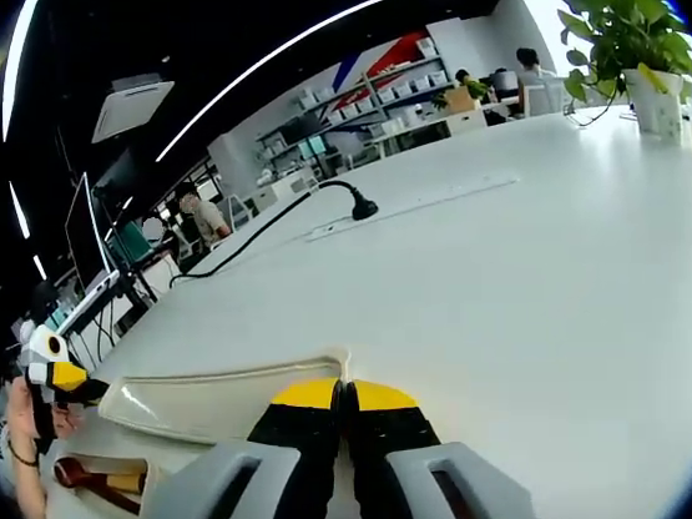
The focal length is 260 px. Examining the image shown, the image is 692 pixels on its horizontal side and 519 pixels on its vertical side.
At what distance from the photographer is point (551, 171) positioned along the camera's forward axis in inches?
9.20

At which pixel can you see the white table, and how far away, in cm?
[549, 275], 12.3 cm

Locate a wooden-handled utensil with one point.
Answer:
(106, 477)

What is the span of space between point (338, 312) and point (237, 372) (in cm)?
8.9

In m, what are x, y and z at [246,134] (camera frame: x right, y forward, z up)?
(-2.250, 5.153, 2.835)

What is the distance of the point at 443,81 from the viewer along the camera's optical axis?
3615mm

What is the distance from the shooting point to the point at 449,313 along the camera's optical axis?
0.461ft

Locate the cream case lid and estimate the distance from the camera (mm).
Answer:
(218,397), 149 mm

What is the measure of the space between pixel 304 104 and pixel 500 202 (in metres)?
5.493

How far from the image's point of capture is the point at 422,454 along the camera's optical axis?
5.3 cm

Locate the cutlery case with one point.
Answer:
(147, 477)

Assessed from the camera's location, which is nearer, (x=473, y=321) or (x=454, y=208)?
(x=473, y=321)

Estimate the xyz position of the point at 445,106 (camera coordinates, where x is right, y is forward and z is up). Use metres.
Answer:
(1.107, 2.412, 1.699)

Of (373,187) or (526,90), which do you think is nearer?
(373,187)

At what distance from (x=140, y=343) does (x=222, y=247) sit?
0.405 metres

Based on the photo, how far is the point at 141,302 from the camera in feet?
1.894

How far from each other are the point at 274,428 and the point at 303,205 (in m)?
0.649

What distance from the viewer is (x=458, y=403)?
0.299ft

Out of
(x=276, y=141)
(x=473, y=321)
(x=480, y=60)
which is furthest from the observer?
(x=276, y=141)

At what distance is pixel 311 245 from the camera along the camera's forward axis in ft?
1.170

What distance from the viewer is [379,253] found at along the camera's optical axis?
24.5cm
